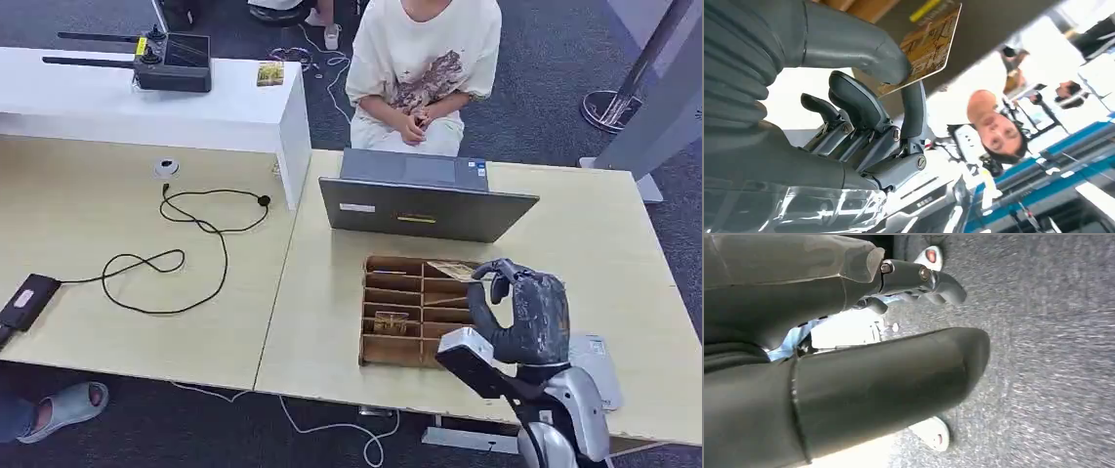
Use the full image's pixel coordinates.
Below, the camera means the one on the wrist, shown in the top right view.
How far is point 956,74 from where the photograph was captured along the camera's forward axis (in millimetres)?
287

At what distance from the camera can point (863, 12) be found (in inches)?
10.17

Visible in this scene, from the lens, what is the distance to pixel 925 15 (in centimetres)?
33.1

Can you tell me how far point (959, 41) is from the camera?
0.961ft

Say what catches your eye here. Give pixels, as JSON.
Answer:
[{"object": "card", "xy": [928, 46]}]

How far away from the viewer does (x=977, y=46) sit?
0.922ft

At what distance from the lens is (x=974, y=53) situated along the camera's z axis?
11.08 inches

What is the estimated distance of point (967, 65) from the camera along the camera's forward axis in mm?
283
